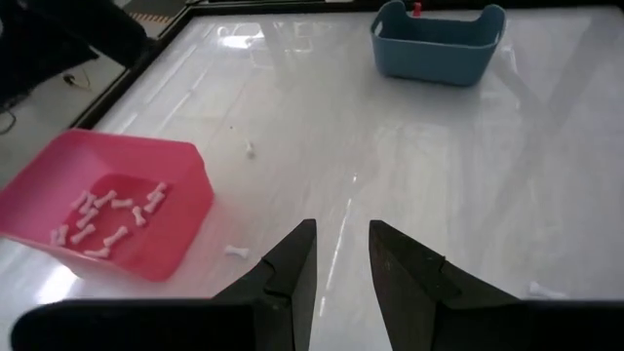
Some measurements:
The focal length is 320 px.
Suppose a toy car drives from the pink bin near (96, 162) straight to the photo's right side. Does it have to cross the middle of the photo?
yes
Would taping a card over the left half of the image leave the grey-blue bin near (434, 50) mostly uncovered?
yes
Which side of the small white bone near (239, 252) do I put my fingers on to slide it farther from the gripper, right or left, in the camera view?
right
